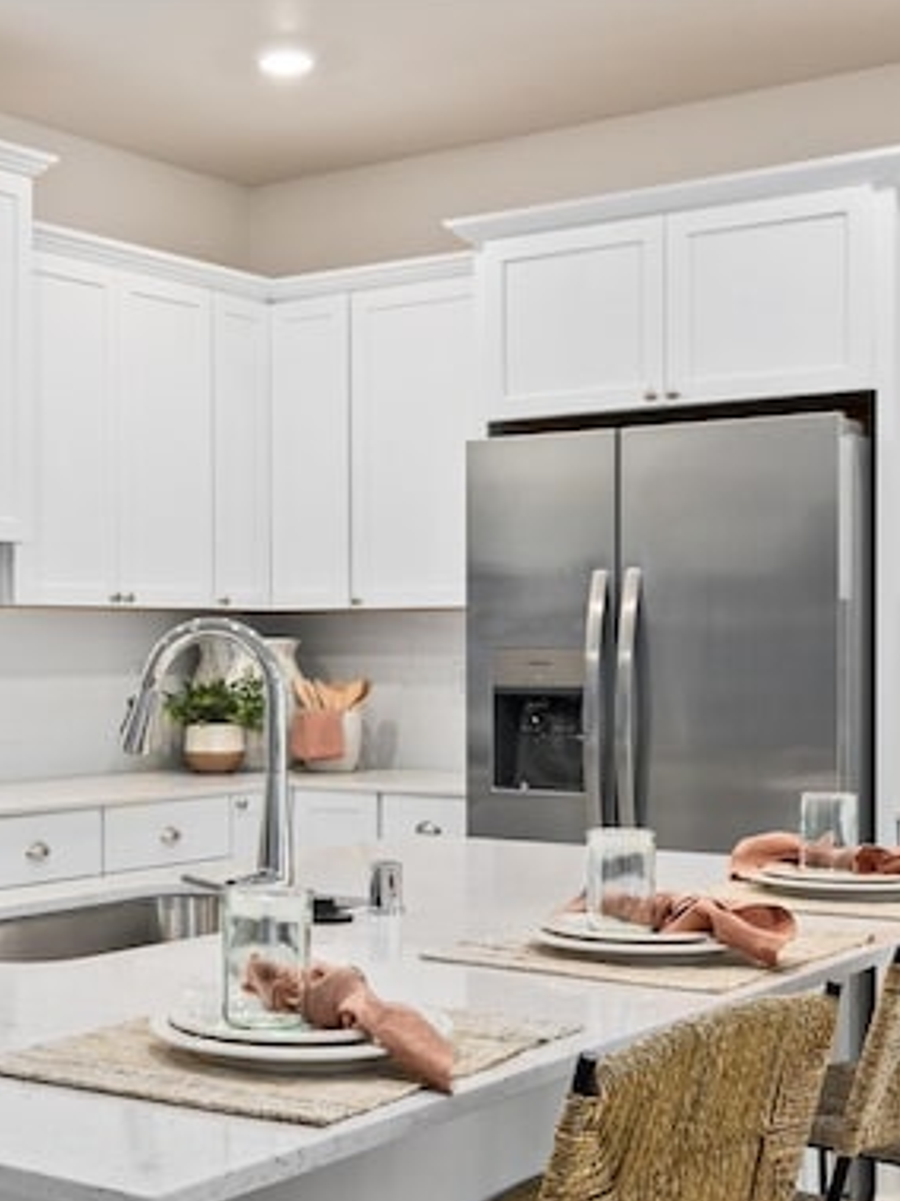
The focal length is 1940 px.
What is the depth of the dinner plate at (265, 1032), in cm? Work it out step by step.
Edges: (164, 1021), (362, 1040)
True size ≈ 16.9 cm
Size in pixels = √((362 − 164)² + (1040 − 1021)²) = 199 px
Depth = focal length × true size ÷ size in pixels = 1940 × 16.9 ÷ 199 = 164.8 cm
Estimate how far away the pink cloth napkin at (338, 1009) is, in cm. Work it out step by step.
Edges: (251, 958), (456, 1061)
True size ≈ 19.6 cm
Size in pixels = √((456 − 251)² + (1061 − 958)²) = 229 px
Depth = focal length × true size ÷ size in pixels = 1940 × 19.6 ÷ 229 = 166.0 cm
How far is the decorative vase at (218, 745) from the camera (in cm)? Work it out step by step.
Edges: (181, 748), (247, 748)
True size ≈ 19.1 cm
Size in pixels = 247 − 181 = 66 px
Depth = focal length × true size ÷ size in pixels = 1940 × 19.1 ÷ 66 = 561.4 cm
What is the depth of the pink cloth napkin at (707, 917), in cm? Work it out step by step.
Edges: (612, 901), (782, 955)
True size ≈ 20.6 cm
Size in pixels = √((782 − 612)² + (955 − 901)²) = 178 px
Depth = focal length × true size ÷ size in pixels = 1940 × 20.6 ÷ 178 = 224.5 cm
